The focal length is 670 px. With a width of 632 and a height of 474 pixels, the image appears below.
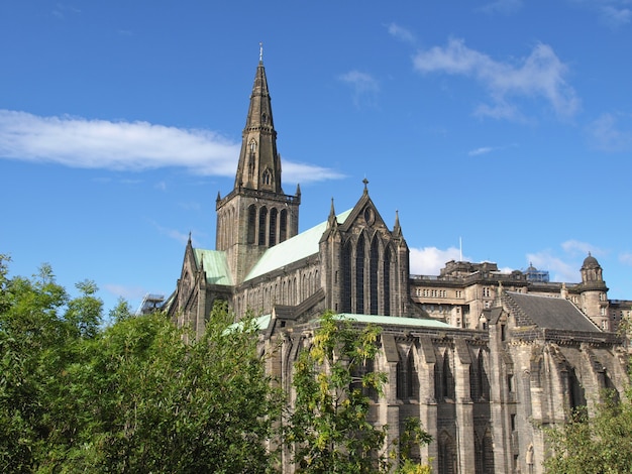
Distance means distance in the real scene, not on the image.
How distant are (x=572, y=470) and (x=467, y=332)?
26458 millimetres

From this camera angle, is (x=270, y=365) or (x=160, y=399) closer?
(x=160, y=399)

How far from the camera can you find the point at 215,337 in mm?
25031

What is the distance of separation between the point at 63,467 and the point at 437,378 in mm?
46382

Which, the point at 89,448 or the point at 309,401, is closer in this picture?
the point at 89,448

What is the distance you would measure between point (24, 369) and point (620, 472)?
105 feet

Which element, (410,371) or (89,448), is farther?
(410,371)

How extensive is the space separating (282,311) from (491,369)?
69.5 feet

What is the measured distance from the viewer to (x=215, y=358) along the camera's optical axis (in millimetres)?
25406

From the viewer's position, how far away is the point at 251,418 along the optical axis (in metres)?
24.6

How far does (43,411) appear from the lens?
22.7 metres

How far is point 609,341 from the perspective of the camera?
2598 inches

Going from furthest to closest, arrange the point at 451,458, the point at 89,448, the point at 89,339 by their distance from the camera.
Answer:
the point at 451,458
the point at 89,339
the point at 89,448

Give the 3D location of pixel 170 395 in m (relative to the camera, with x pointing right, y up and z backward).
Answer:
(-4.87, -5.31, -22.39)

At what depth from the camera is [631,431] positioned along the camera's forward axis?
39.0m

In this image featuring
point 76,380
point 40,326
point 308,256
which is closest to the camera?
point 76,380

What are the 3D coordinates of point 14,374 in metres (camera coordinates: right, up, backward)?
(-9.54, -4.36, -21.22)

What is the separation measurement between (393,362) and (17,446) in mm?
40717

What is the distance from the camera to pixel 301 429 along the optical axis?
25859 millimetres

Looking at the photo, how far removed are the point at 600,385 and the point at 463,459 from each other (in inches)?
575

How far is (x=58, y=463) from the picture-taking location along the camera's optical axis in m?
21.8

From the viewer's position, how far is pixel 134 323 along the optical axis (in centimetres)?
4712

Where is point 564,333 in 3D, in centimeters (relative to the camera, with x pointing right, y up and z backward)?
(2362, -915, -6362)
